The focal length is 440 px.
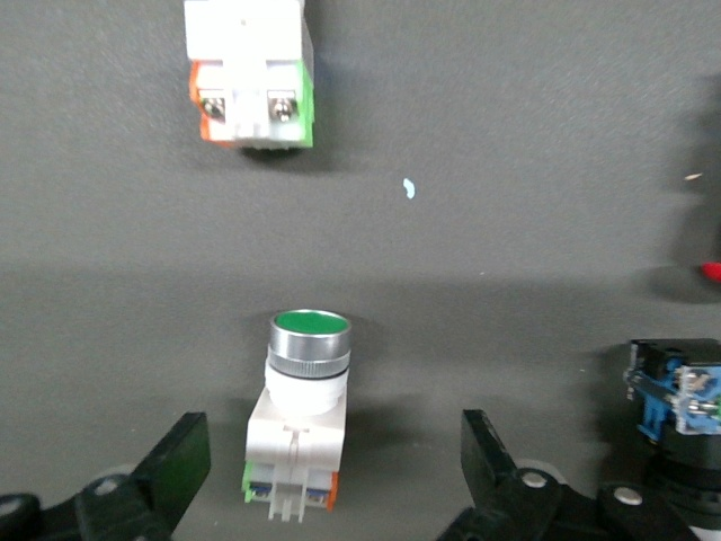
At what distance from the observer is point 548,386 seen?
0.566ft

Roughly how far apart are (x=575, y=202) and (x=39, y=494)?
0.789ft

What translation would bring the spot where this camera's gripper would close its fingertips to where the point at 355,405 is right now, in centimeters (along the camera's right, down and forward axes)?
(0.7, -1.1, 0.9)

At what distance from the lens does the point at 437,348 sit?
16.9 cm

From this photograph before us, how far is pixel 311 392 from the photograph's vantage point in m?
0.14

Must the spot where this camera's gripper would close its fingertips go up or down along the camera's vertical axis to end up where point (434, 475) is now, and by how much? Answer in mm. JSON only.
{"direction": "down", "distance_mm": 20}

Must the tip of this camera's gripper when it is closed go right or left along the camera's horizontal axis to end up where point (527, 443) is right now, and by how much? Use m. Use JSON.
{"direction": "right", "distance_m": 0.077}

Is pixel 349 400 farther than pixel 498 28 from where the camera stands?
Yes

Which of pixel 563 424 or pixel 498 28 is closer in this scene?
pixel 498 28

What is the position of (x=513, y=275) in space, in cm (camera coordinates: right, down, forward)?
(5.6, 0.0, 16.4)

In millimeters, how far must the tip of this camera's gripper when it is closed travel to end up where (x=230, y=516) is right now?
62

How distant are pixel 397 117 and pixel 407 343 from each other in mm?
83

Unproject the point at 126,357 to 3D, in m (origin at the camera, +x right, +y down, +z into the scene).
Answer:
(-0.091, 0.032, 0.167)

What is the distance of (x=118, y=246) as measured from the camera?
0.16 m

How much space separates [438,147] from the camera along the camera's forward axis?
0.506 ft

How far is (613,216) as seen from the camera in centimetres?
16.0

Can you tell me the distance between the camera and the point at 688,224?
161 millimetres

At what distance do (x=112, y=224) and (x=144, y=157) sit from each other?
1.09 inches

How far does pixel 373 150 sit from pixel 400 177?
0.01m

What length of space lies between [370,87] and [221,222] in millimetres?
71

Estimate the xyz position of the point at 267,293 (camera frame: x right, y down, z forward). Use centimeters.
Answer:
(-3.6, 0.7, 16.4)

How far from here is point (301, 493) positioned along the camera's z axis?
0.14 metres

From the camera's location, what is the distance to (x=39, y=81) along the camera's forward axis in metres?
0.15

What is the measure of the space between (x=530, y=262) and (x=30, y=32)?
19.0 cm
